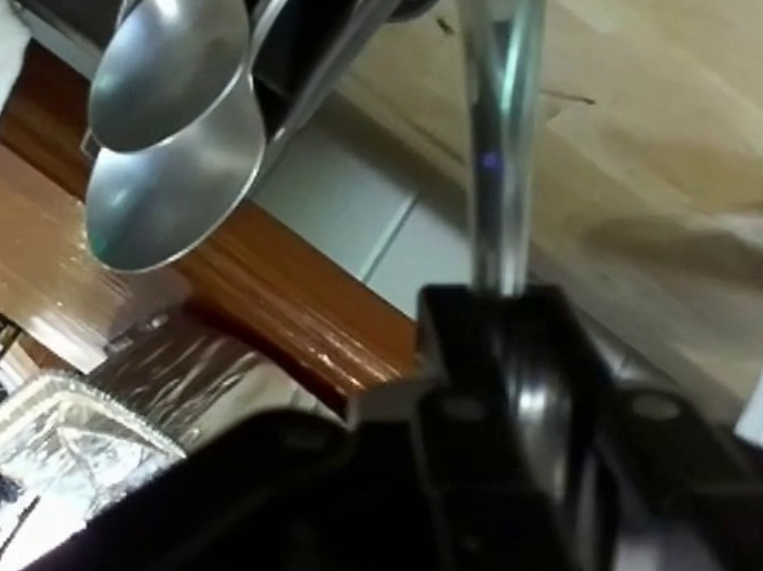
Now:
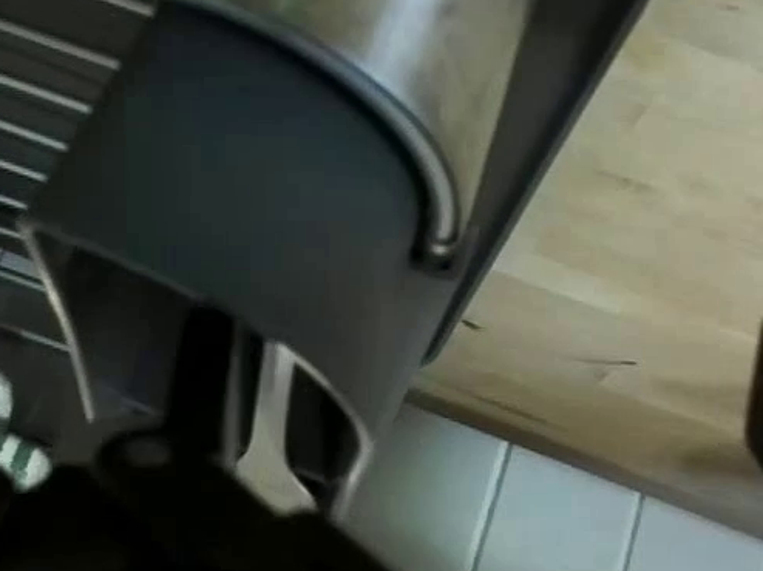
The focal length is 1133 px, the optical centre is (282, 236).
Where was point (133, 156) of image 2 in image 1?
out of view
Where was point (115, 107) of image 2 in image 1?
out of view
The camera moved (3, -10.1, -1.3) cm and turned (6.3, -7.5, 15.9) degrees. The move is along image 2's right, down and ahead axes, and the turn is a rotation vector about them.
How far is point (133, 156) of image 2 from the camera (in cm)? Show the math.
Match in image 1: out of view, so can't triangulate
Estimated depth ≈ 14.9 cm
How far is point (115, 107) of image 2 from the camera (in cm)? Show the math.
Match in image 1: out of view, so can't triangulate
Estimated depth ≈ 15.4 cm
